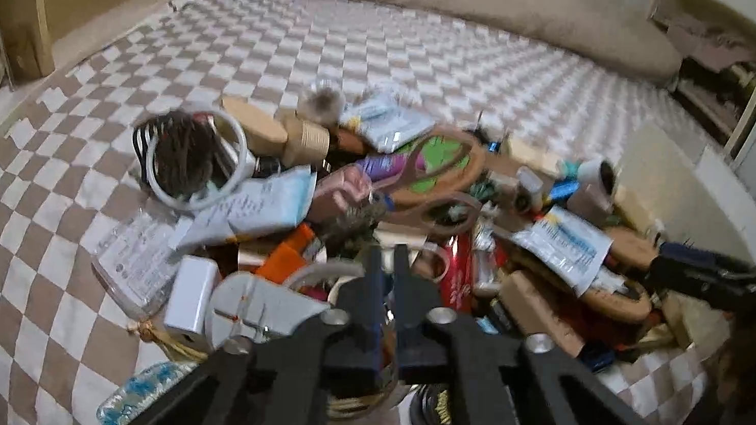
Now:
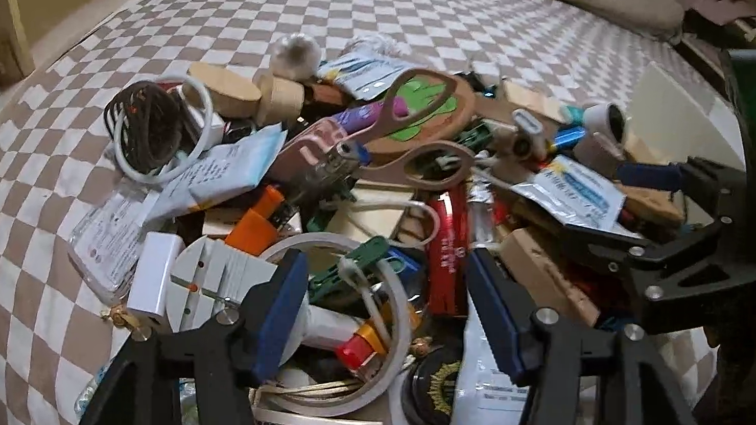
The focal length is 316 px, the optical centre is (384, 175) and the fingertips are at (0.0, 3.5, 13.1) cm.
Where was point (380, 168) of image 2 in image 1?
[398, 213]
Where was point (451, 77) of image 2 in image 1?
[466, 138]
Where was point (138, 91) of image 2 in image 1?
[178, 123]
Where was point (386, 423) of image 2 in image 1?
out of view
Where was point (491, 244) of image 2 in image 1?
[492, 284]
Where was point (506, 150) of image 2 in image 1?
[508, 204]
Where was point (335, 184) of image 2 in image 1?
[361, 227]
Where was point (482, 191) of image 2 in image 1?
[486, 239]
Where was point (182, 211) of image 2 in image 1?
[219, 240]
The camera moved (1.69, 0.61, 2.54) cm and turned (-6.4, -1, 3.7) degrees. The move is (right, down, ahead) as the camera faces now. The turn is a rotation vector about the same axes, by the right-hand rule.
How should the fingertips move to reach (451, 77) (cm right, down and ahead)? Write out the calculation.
In image 1: (466, 138)
Lens distortion: too large to triangulate
Estimated depth ≈ 22.3 cm
Right of the camera ≈ 5.0 cm
Down from the camera ≈ -7.2 cm
Offset = (right, down, depth) - fingertips = (5.0, -7.2, 22.3) - (0.0, 3.5, 13.1) = (5.0, -10.7, 9.2) cm
Is that point where the fingertips would close? no
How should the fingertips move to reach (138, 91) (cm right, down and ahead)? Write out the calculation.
In image 1: (178, 123)
Lens distortion: too large to triangulate
Estimated depth ≈ 15.1 cm
Right of the camera ≈ -15.8 cm
Down from the camera ≈ -5.4 cm
Offset = (right, down, depth) - fingertips = (-15.8, -5.4, 15.1) - (0.0, 3.5, 13.1) = (-15.8, -8.9, 2.0) cm
Is that point where the fingertips would close? no
